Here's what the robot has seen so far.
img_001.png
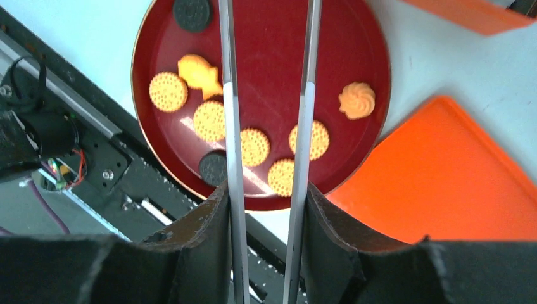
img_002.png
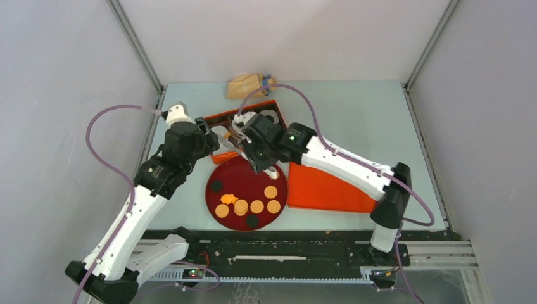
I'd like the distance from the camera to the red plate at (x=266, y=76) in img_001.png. Approximately 32.9 centimetres.
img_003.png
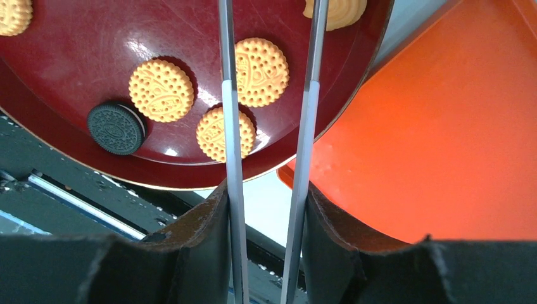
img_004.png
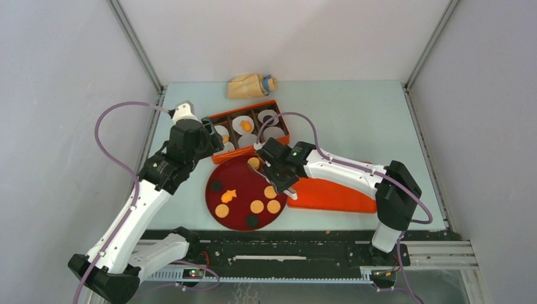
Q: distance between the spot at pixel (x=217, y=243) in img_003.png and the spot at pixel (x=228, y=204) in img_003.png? I'd say 3.5 centimetres.
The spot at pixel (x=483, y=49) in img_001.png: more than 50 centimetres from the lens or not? no
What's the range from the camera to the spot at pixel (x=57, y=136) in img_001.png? The camera is 33.8 centimetres from the spot at pixel (x=57, y=136) in img_001.png.
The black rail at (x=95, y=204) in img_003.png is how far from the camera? Looks like 28.5 centimetres.
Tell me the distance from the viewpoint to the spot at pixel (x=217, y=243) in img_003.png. Around 7.5 centimetres.
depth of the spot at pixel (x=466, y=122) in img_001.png I'd estimate 31.7 centimetres.
